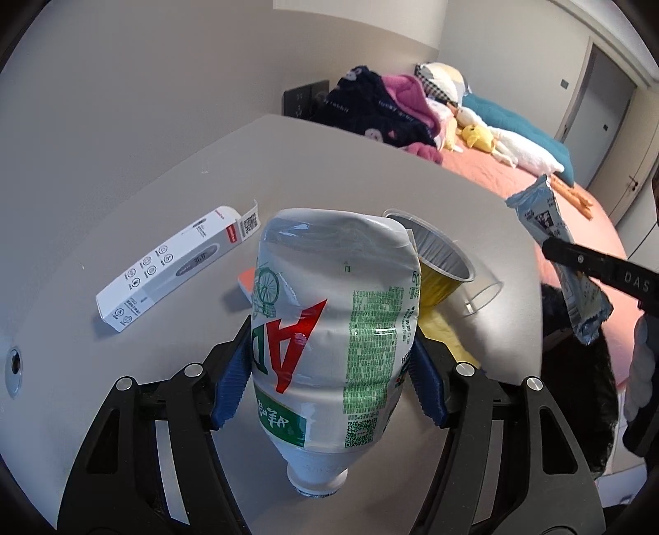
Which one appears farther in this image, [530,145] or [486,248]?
[530,145]

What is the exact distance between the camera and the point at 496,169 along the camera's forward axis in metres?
1.019

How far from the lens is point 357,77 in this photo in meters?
0.442

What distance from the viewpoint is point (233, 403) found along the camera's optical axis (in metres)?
0.075

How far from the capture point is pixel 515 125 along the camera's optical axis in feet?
3.999

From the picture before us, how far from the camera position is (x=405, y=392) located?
0.509 ft

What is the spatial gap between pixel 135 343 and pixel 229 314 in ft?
0.284

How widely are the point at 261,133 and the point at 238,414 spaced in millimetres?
384

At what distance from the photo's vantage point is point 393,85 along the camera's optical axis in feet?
1.472

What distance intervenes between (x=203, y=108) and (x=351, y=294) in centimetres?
36.3

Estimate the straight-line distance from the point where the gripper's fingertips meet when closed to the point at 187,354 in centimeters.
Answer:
11.0

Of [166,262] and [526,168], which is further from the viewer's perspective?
[526,168]

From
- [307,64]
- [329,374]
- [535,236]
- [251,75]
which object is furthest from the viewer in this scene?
[307,64]

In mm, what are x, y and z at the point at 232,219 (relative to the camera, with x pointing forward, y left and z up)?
(201, 82, 36)

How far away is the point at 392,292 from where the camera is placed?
84mm

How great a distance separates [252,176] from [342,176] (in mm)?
110

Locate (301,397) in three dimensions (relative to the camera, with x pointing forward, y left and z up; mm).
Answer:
(77, 10, -46)

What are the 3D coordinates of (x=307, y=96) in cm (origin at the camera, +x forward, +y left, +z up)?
(48.1, 5.3, 37.3)

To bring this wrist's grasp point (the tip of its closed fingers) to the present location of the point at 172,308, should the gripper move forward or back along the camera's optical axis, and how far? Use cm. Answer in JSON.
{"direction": "forward", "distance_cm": 4.3}

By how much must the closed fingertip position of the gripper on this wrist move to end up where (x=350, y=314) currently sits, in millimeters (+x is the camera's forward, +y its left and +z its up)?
(-49, -7, 18)

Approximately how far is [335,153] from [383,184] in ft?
0.294

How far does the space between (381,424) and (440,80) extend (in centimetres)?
185.9

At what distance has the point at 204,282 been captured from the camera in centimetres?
19.2

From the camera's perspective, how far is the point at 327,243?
0.084m

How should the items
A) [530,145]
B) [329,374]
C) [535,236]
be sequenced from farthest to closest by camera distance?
[530,145] → [535,236] → [329,374]

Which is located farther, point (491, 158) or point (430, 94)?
point (430, 94)

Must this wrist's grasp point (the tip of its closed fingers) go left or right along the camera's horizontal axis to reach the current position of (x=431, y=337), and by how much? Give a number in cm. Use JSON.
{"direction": "right", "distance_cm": 6.8}
